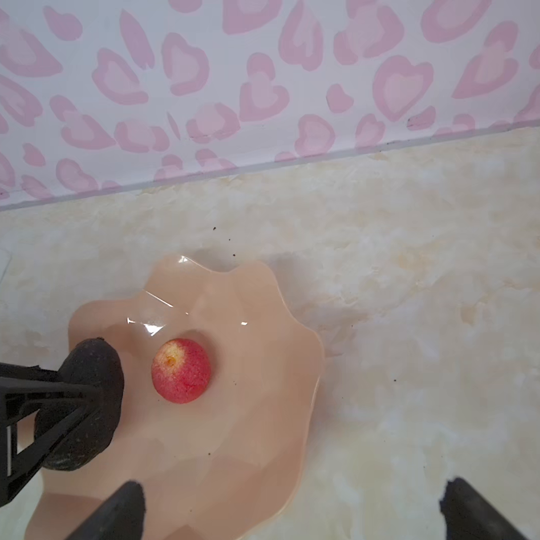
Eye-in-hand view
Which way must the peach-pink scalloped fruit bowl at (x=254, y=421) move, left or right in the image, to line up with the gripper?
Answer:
right
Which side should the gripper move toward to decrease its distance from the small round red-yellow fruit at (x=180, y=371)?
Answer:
left
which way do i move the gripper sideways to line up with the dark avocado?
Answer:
left
